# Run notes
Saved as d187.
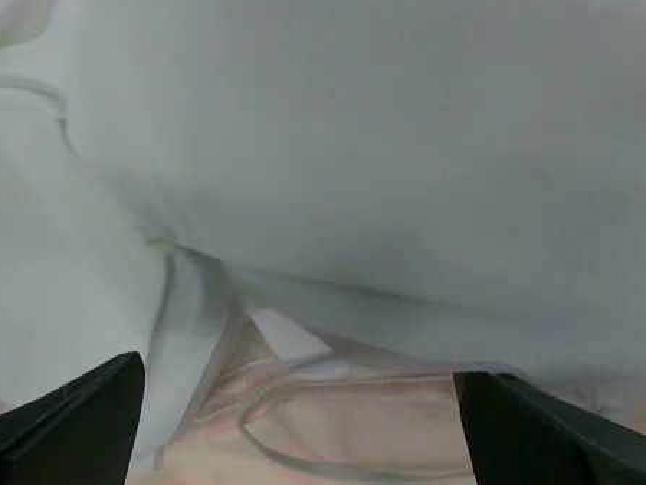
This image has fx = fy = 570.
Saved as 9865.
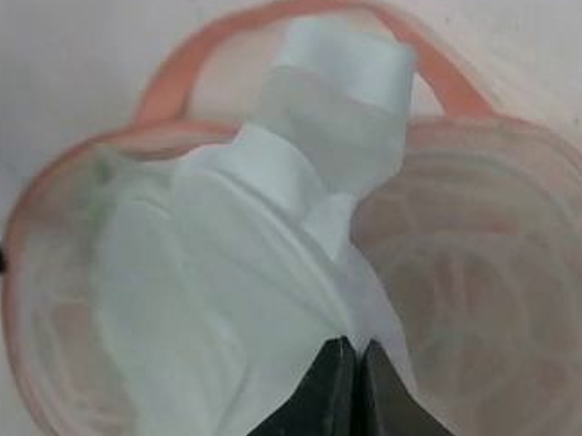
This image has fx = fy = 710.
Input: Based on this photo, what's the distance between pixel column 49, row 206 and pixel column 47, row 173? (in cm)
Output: 2.1cm
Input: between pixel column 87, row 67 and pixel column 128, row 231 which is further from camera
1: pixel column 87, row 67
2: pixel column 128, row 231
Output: 1: pixel column 87, row 67
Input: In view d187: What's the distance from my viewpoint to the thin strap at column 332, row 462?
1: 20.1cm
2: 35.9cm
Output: 1: 20.1cm
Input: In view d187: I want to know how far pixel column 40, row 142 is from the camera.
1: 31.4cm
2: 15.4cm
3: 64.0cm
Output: 2: 15.4cm
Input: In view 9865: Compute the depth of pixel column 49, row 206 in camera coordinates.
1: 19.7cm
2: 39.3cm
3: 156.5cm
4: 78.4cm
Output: 2: 39.3cm
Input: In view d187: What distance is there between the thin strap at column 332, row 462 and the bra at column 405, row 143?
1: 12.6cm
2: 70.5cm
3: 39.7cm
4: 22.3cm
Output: 1: 12.6cm
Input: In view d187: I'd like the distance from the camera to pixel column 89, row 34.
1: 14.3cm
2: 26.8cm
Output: 1: 14.3cm
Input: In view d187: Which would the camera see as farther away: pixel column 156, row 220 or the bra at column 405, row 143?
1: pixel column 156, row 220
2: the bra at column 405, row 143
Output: 1: pixel column 156, row 220
